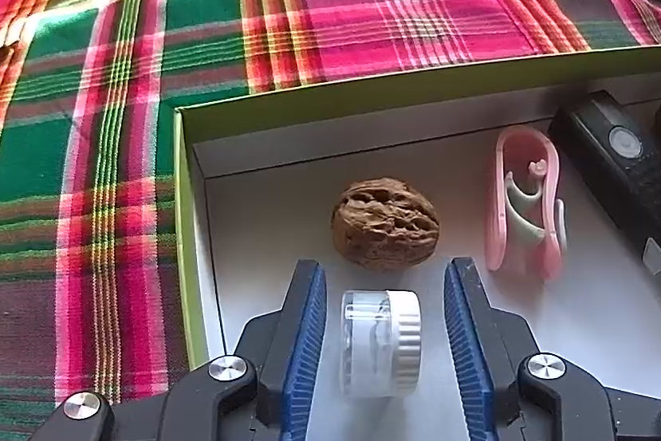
the depth move for the box @ (543, 77) to reach the white cap @ (381, 342), relative to the camera, is closer
The displacement taking the box @ (543, 77) to the pink clip @ (525, 201), expressed in the camera's left/right, up/down and forward/back, is 0.5 inches to the left, 1.6 inches down and 0.7 inches back.
Carrying the white cap @ (381, 342) to the pink clip means a horizontal move to the right in the frame.
